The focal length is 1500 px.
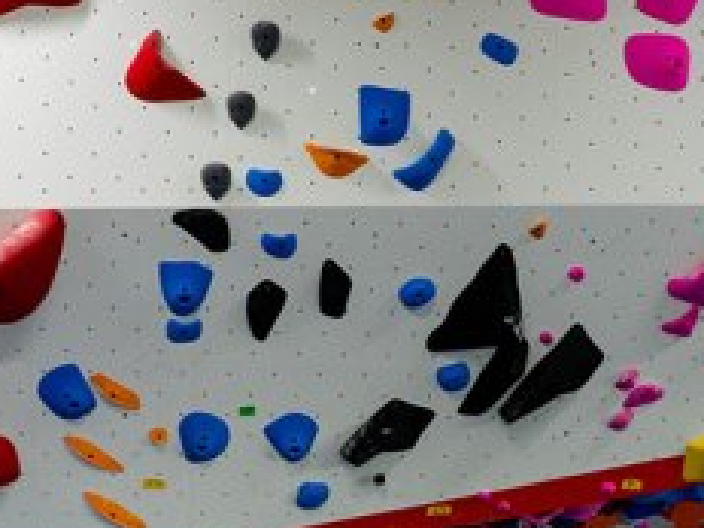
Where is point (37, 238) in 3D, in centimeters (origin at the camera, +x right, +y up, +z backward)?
(-96, 8, -454)

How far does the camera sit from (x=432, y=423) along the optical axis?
16.4 ft

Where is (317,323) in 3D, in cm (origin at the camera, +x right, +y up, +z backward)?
(-11, -19, -484)

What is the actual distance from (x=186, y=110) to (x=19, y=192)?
583 mm

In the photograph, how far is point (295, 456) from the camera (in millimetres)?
4880

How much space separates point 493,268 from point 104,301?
127 centimetres

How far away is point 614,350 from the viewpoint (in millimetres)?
5109

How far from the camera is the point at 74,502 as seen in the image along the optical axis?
474cm

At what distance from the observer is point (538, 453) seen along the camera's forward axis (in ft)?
16.8

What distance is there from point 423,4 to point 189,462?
5.49 feet

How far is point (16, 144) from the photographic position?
4626 mm

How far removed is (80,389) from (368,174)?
45.1 inches

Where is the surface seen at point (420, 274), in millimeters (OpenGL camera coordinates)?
(221, -36, -4873)

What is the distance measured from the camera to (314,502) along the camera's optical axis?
16.1 feet

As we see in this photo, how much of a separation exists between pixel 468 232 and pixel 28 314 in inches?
56.2

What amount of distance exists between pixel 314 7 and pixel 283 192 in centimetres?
62

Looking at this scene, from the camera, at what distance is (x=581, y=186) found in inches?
194

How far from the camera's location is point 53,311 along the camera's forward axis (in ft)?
15.3
